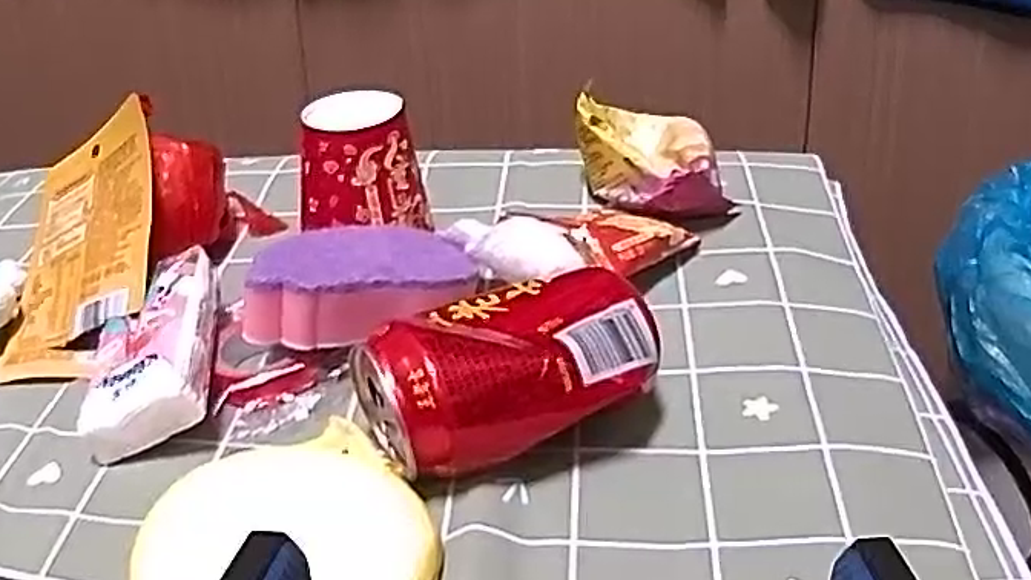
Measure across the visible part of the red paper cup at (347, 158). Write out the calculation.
Real size ~ 5.3 cm
Edges: (302, 159), (415, 158)
Size in pixels = sqrt((415 - 302)**2 + (159 - 158)**2) = 113 px
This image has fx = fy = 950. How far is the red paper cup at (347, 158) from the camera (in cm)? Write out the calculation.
Distance = focal length * real size / size in pixels = 950 * 5.3 / 113 = 44.6 cm
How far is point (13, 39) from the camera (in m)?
0.83
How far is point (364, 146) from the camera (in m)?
0.42
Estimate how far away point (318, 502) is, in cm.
30.4
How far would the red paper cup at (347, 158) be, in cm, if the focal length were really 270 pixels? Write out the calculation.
Distance = focal length * real size / size in pixels = 270 * 5.3 / 113 = 12.7 cm
